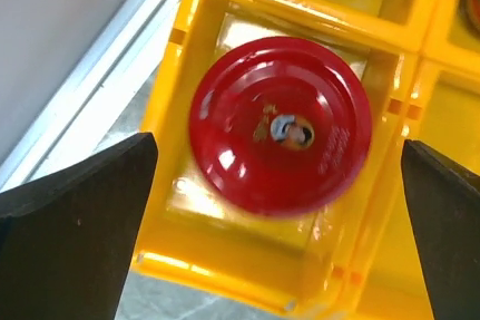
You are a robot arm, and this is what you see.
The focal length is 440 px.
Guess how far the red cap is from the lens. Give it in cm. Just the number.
15.2
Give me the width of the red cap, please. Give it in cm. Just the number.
6.4
